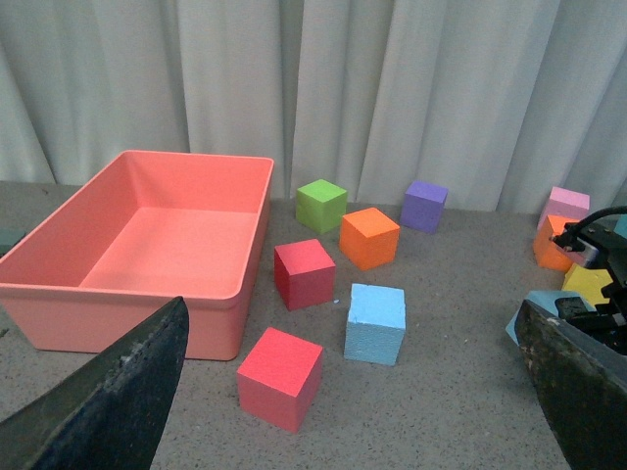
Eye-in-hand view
the red cube @ <304, 266> lateral position vs fingertips: Left: 1.9 cm
depth reading for the red cube @ <304, 266>: 47.0 cm
